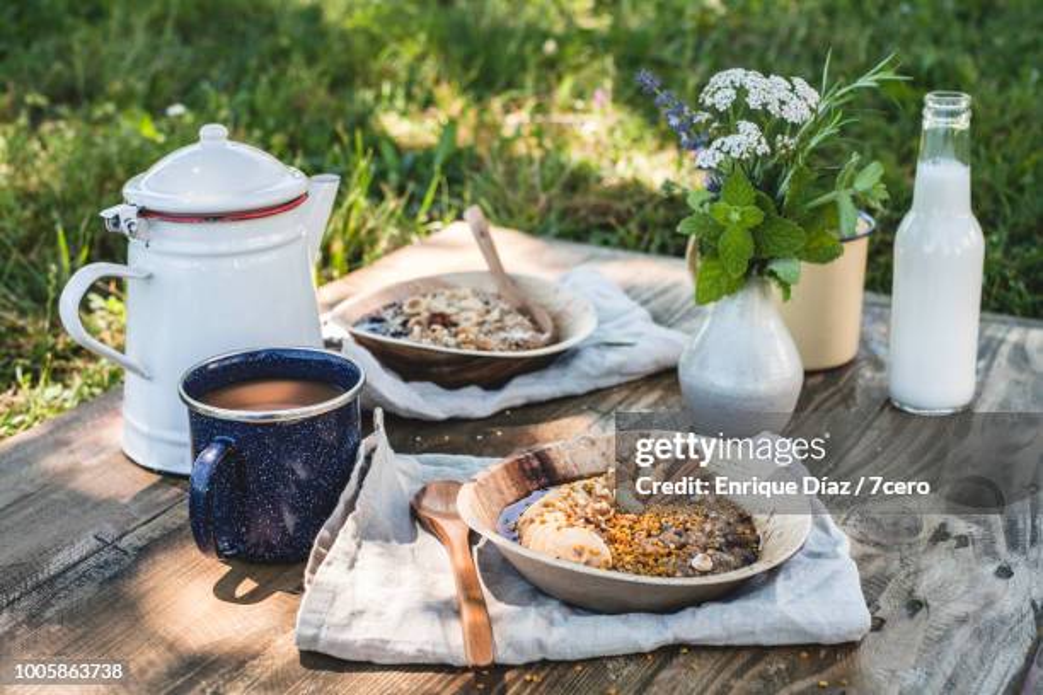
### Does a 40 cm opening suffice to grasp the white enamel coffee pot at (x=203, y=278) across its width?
Yes

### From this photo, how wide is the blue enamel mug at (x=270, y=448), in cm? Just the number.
9.1

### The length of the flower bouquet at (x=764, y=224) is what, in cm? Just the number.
21.4

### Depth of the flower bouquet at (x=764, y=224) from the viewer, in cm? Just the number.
118.4

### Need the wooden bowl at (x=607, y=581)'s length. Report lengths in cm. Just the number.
17.5

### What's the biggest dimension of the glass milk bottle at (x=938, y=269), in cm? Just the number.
19.9

